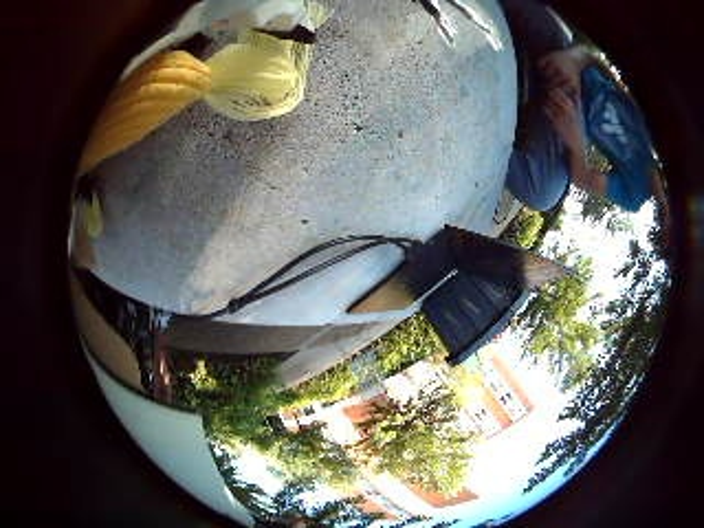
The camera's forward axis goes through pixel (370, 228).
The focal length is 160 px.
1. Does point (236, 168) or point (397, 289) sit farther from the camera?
It's point (397, 289).
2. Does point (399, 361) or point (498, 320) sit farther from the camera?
It's point (399, 361).
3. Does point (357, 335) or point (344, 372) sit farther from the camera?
It's point (344, 372).
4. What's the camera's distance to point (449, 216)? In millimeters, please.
Roughly 275 mm from the viewpoint.
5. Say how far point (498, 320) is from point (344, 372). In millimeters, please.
About 4704 mm apart.
